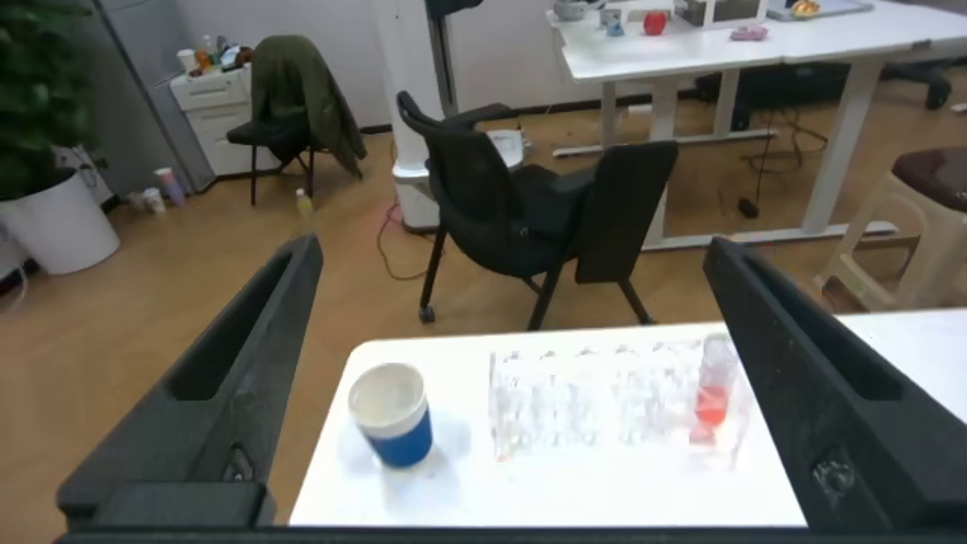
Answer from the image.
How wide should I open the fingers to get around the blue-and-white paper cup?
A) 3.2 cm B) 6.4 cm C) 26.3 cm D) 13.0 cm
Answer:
B
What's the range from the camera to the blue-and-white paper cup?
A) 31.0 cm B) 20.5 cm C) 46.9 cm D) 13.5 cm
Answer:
C
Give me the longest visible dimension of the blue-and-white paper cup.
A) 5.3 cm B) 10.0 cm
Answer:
B
